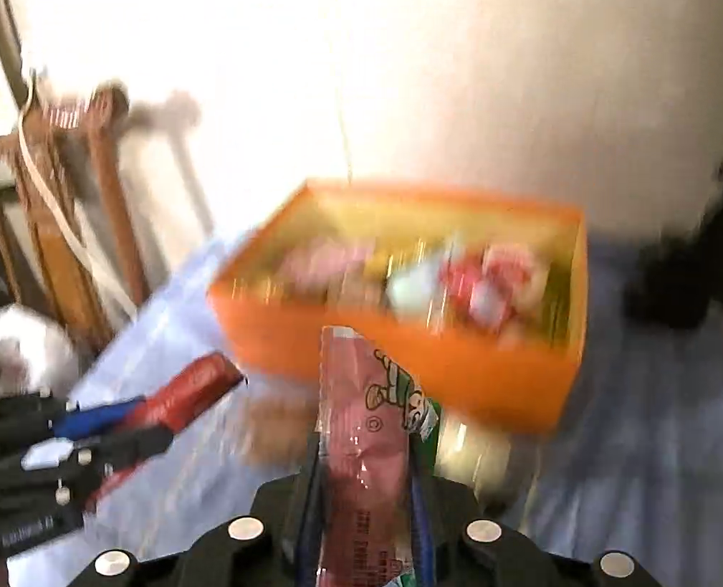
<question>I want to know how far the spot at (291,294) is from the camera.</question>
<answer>Approximately 44.2 cm.</answer>
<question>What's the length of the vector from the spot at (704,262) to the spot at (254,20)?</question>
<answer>The distance is about 59.1 cm.</answer>
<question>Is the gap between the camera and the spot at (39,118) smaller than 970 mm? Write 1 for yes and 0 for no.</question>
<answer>1</answer>
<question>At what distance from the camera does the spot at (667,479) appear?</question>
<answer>About 30.0 cm from the camera.</answer>
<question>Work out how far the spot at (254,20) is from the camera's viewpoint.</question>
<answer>Its depth is about 47.2 cm.</answer>
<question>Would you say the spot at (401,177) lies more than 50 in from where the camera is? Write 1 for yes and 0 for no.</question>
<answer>0</answer>
